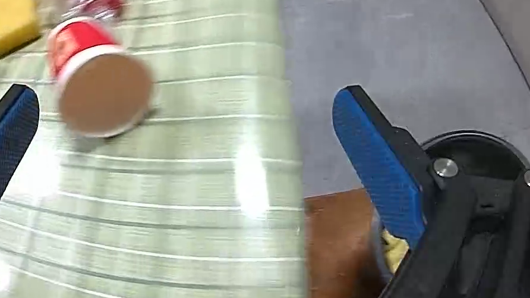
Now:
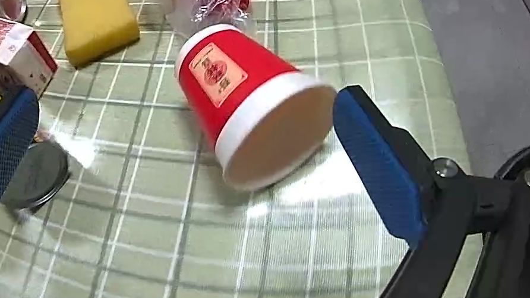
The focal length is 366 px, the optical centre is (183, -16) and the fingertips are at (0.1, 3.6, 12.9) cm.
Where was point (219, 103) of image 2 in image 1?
[58, 69]
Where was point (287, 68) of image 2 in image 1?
[106, 43]
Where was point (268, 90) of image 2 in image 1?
[81, 56]
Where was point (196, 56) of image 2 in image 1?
[56, 39]
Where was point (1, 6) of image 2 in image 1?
out of view
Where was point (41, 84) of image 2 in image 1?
out of view
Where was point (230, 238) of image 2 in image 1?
[79, 177]
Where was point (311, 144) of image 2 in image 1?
[139, 107]
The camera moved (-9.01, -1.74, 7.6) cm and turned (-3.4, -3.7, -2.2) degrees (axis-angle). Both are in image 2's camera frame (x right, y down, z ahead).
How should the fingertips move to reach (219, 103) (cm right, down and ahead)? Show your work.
Match in image 1: (58, 69)
Lens distortion: too large to triangulate
Estimated depth ≈ 17.2 cm
Right of the camera ≈ 1.7 cm
Down from the camera ≈ 5.8 cm
Offset = (right, down, depth) - fingertips = (1.7, 5.8, 17.2) - (0.1, 3.6, 12.9) = (1.6, 2.2, 4.3) cm
If I closed now, would that point be between the fingertips? no
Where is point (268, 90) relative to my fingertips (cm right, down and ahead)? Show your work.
Match in image 1: (81, 56)
Lens distortion: small
With the camera's turn undone = (81, 56) rotated by (3.4, 3.7, 2.2) degrees = (105, 29)
Shift in x = 105 - 268 = -163 px
Pixels from centre = 105 - 183 = -78 px
Depth = (focal length · move right - pixels from centre · move ahead) / shift = (366 · (-9.01) - (-78) · 7.6) / (-163) = (-3297.66 - (-592.8)) / (-163) = -2704.86 / (-163) = 16.6 cm
Right of the camera ≈ 4.1 cm
Down from the camera ≈ 5.1 cm
Offset = (right, down, depth) - fingertips = (4.1, 5.1, 16.6) - (0.1, 3.6, 12.9) = (4.0, 1.5, 3.7) cm
If I closed now, would that point be between the fingertips? no
